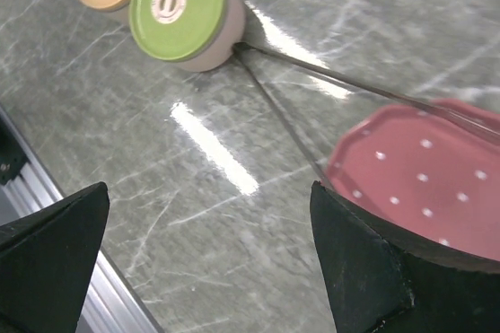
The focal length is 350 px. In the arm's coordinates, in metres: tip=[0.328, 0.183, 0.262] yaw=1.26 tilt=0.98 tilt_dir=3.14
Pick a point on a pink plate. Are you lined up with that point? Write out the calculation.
Pink plate: pixel (411, 167)
Spot straight below the gripper: (313, 174)
Gap right in the picture: about 0.093 m
Gap up in the picture: about 0.008 m
Picture right, in the arm's axes = (cos(yaw), sin(yaw)) = (cos(1.26), sin(1.26)) = (0.306, 0.952)
Picture up, in the arm's axes = (-sin(yaw), cos(yaw)) = (-0.952, 0.306)
Move = gap right * picture right + gap up * picture up = 0.093 * (0.306, 0.952) + 0.008 * (-0.952, 0.306) = (0.021, 0.091) m
New position = tip + move = (0.328, 0.183) + (0.021, 0.091) = (0.349, 0.274) m
Distance to move = sqrt(0.021^2 + 0.091^2) = 0.093 m
Lined up (within 0.02 m)? 0.093 >= 0.02, so no
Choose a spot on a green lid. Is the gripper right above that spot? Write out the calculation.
Green lid: pixel (178, 1)
Spot straight below the gripper: (313, 174)
Gap right in the picture: about -0.126 m
Gap up in the picture: about 0.182 m
Picture right, in the arm's axes = (cos(yaw), sin(yaw)) = (cos(1.26), sin(1.26)) = (0.306, 0.952)
Picture up, in the arm's axes = (-sin(yaw), cos(yaw)) = (-0.952, 0.306)
Move = gap right * picture right + gap up * picture up = -0.126 * (0.306, 0.952) + 0.182 * (-0.952, 0.306) = (-0.212, -0.064) m
New position = tip + move = (0.328, 0.183) + (-0.212, -0.064) = (0.116, 0.119) m
Distance to move = sqrt((-0.212)^2 + (-0.064)^2) = 0.221 m
Lined up (within 0.02 m)? 0.221 >= 0.02, so no
